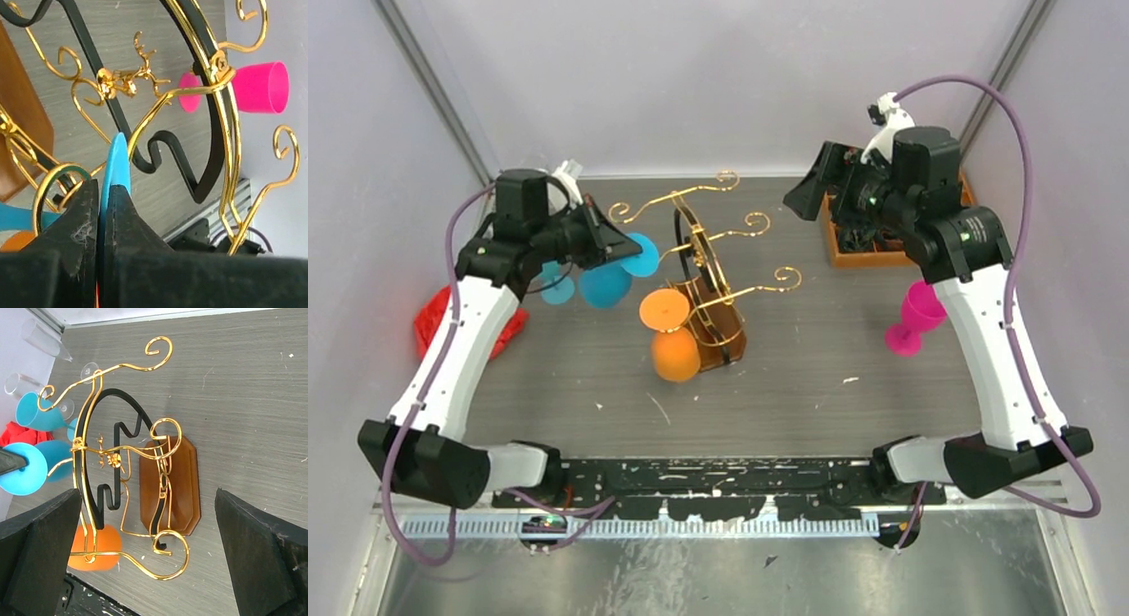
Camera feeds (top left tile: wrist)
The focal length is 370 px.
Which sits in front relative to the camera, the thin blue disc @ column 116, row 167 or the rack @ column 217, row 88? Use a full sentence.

Of the thin blue disc @ column 116, row 167 and the rack @ column 217, row 88, the camera is closer to the thin blue disc.

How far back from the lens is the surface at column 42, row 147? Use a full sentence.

In camera coordinates, the surface at column 42, row 147 has a depth of 44.1 cm.

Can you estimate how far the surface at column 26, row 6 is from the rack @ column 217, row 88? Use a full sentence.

The estimated distance from the surface at column 26, row 6 to the rack @ column 217, row 88 is 32.0 cm.

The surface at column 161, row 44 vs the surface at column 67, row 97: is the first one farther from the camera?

yes

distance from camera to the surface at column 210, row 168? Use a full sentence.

Seen from the camera, the surface at column 210, row 168 lies at a depth of 26.2 cm.

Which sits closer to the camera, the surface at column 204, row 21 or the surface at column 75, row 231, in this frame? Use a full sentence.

Of the surface at column 75, row 231 and the surface at column 204, row 21, the one nearer the lens is the surface at column 75, row 231.

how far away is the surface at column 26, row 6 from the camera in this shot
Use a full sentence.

The z-distance from the camera to the surface at column 26, row 6 is 42.3 cm.

